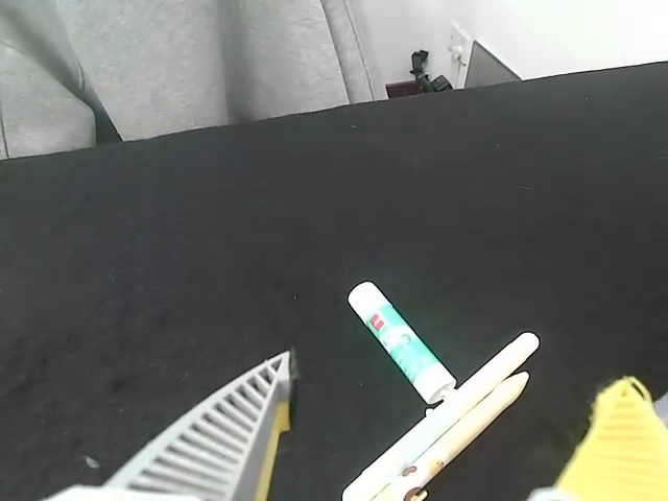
[request] For my depth test, please say which of the pens @ (448, 419) and the spot at pixel (401, 281) is the farther object.
a. the spot at pixel (401, 281)
b. the pens @ (448, 419)
[reply] a.
[request] Which is further off, the spot at pixel (542, 128) or the glue stick @ (401, 339)?
a. the glue stick @ (401, 339)
b. the spot at pixel (542, 128)
[reply] b.
[request] Which object, the spot at pixel (38, 180) or the spot at pixel (36, 293), has more distance to the camera?
a. the spot at pixel (38, 180)
b. the spot at pixel (36, 293)
[reply] a.
[request] Give me the range from the camera to the spot at pixel (528, 222).
a. 4 inches
b. 13 inches
c. 9 inches
d. 6 inches
[reply] b.
[request] Checking: how far is the pens @ (448, 419) from the glue stick @ (401, 339)?
a. 2 inches
b. 1 inch
[reply] a.
[request] How far does the camera sit from the spot at pixel (446, 261)?
a. 21 inches
b. 12 inches
[reply] b.
[request] What's the camera's distance to the spot at pixel (561, 297)?
a. 12 inches
b. 18 inches
[reply] a.
[request] How far is the spot at pixel (528, 222) away from the spot at pixel (38, 180)?
a. 9 inches
b. 26 inches
c. 15 inches
[reply] c.
